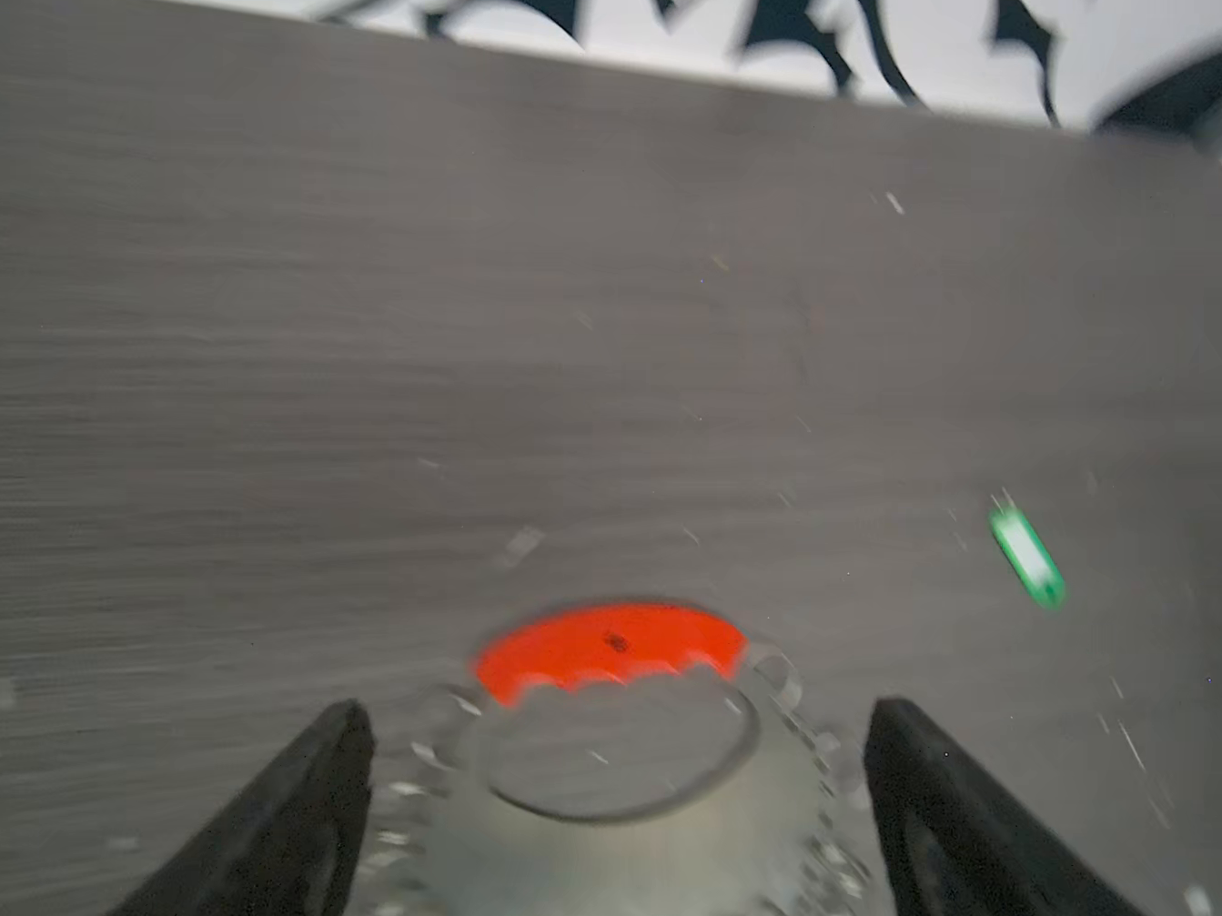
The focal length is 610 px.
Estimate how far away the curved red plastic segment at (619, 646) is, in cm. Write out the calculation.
True span ≈ 12.1 cm
Edges: (473, 665), (741, 632)
Span in pixels = √((741 − 473)² + (665 − 632)²) = 270 px
Depth = focal length × true span / span in pixels = 610 × 12.1 / 270 = 27.3 cm
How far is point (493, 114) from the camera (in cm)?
40.5
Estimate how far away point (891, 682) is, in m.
0.288
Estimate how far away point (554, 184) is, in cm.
38.8
